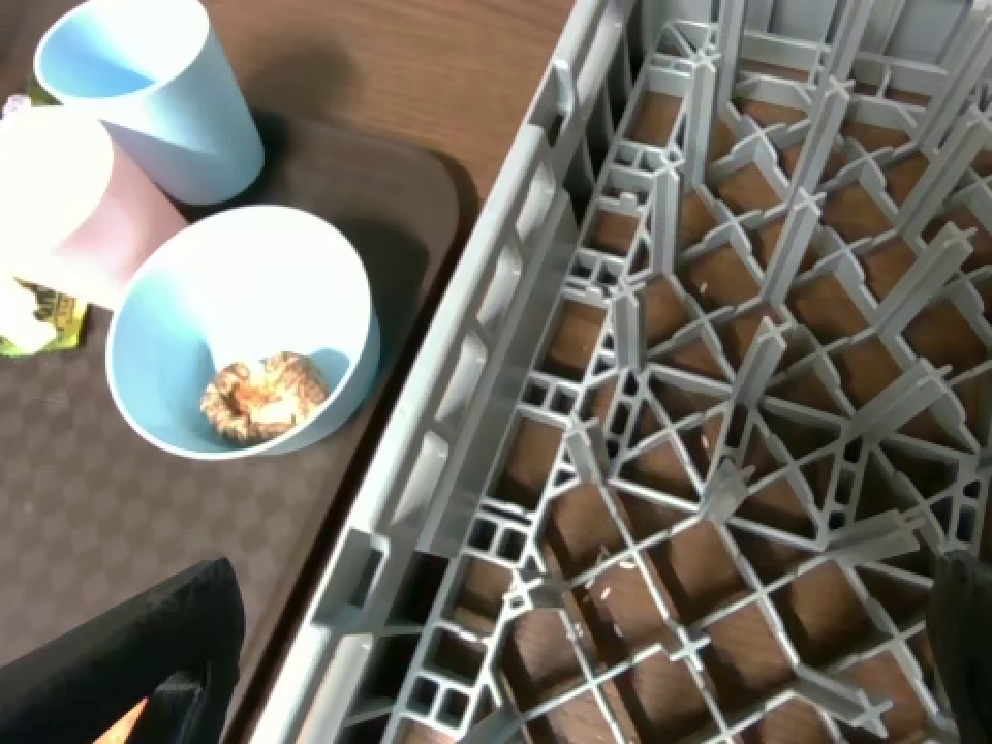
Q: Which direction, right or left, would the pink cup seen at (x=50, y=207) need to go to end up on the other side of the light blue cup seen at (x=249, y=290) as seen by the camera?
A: right
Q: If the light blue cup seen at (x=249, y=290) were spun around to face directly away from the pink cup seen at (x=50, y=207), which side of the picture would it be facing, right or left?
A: right
